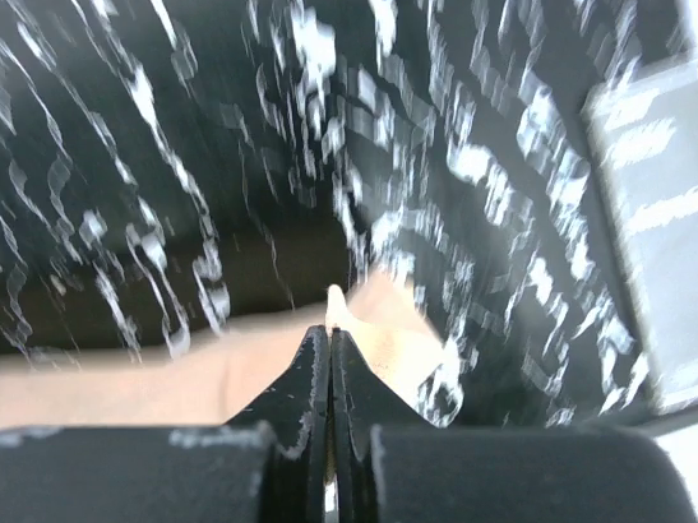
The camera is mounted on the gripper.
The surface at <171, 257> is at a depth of 37.6 cm.
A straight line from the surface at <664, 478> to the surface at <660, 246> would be 41.6 cm long.
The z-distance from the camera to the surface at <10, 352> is 38.2 cm.
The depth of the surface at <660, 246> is 38.6 cm.
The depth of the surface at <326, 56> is 35.8 cm.
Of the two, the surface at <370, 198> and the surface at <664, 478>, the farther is the surface at <370, 198>.
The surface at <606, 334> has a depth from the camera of 40.7 cm.
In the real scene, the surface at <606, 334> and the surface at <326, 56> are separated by 30.9 cm, point to point.
